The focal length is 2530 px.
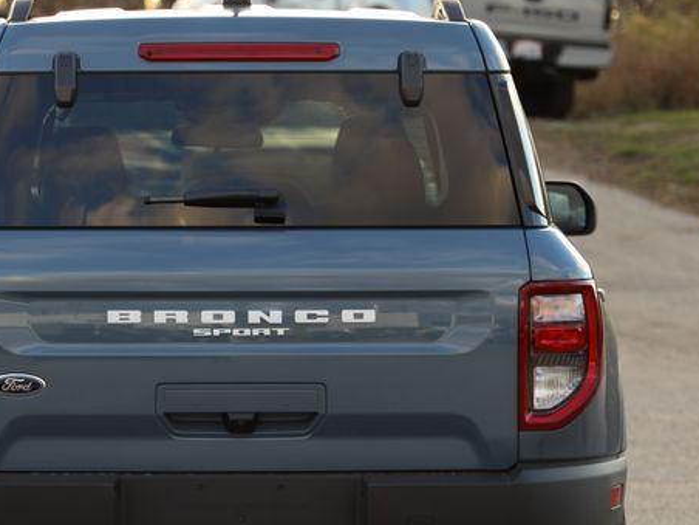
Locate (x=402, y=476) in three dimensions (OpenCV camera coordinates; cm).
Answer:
(12, 46, 551)

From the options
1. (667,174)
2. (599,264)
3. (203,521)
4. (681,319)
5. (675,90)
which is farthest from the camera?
(675,90)

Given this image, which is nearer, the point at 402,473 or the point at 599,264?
the point at 402,473

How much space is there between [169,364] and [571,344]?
89cm

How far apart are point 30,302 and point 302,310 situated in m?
0.59

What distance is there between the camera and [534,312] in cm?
556

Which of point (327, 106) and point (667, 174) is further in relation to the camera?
point (667, 174)

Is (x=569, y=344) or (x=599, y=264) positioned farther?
(x=599, y=264)

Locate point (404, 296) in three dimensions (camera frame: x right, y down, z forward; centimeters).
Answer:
(12, 7, 555)

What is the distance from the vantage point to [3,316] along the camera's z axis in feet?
18.0

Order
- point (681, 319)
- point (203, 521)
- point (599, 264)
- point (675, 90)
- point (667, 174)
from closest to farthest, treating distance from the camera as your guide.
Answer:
point (203, 521) → point (681, 319) → point (599, 264) → point (667, 174) → point (675, 90)

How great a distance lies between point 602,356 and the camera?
18.5ft

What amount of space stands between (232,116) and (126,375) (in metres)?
0.78

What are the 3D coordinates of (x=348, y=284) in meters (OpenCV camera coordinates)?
(0.00, 0.05, 5.53)

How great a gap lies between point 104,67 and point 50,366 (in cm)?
82

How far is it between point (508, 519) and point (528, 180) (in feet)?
2.63

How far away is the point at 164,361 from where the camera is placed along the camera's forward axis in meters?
5.47

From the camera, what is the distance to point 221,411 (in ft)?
18.0

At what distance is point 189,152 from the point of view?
587 centimetres

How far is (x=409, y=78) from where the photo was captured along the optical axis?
5961 mm

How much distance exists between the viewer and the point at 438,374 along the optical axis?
5.52 metres

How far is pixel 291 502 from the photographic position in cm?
548

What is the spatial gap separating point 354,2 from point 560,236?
20850mm
